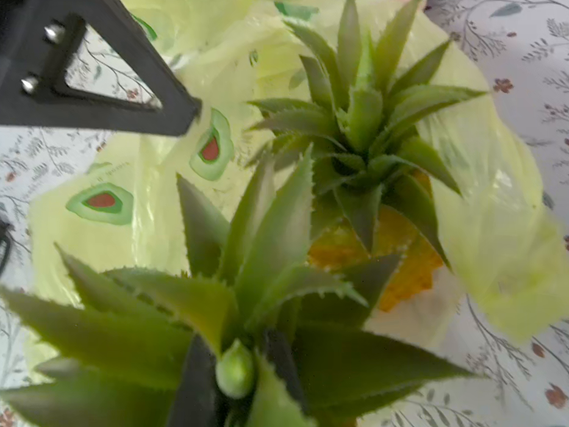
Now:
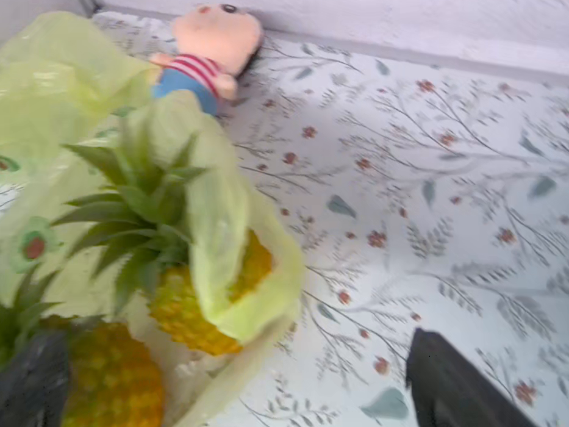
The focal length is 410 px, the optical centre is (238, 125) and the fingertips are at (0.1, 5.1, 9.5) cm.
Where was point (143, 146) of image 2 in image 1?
[394, 44]
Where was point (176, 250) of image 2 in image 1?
[383, 191]
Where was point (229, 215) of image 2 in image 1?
[509, 166]
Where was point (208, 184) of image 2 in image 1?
[470, 116]
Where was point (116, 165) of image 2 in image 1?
[339, 62]
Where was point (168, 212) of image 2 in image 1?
[390, 140]
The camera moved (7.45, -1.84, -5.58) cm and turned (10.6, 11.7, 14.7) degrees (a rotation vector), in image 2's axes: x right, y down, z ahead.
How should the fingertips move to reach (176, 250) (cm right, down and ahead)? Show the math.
Match in image 1: (383, 191)
Lens distortion: small
With the camera's turn undone = (383, 191) rotated by (-10.6, -11.7, -14.7) degrees = (320, 237)
Parallax in x = 320 − 176 = 144 px
Pixels from centre = 320 − 238 = 82 px
Depth = (focal length × move right − pixels from centre × move ahead) ÷ parallax = (410 × 7.45 − 82 × (-5.58)) ÷ 144 = (3054.5 − (-457.56)) ÷ 144 = 3512.06 ÷ 144 = 24.4 cm
Right of the camera ≈ -3.7 cm
Down from the camera ≈ 7.0 cm
From the fingertips = (right, down, depth) − fingertips = (-3.7, 7.0, 24.4) − (0.1, 5.1, 9.5) = (-3.8, 1.9, 14.9) cm
Would closing now pinch that exact spot? no
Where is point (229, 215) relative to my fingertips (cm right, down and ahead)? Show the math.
Match in image 1: (509, 166)
Lens distortion: small
With the camera's turn undone = (509, 166) rotated by (-10.6, -11.7, -14.7) degrees = (417, 181)
Parallax in x = 417 − 229 = 188 px
Pixels from centre = 417 − 238 = 179 px
Depth = (focal length × move right − pixels from centre × move ahead) ÷ parallax = (410 × 7.45 − 179 × (-5.58)) ÷ 188 = (3054.5 − (-998.82)) ÷ 188 = 4053.32 ÷ 188 = 21.6 cm
Right of the camera ≈ -0.5 cm
Down from the camera ≈ 4.4 cm
From the fingertips = (right, down, depth) − fingertips = (-0.5, 4.4, 21.6) − (0.1, 5.1, 9.5) = (-0.6, -0.7, 12.1) cm
Would closing now pinch that exact spot? no
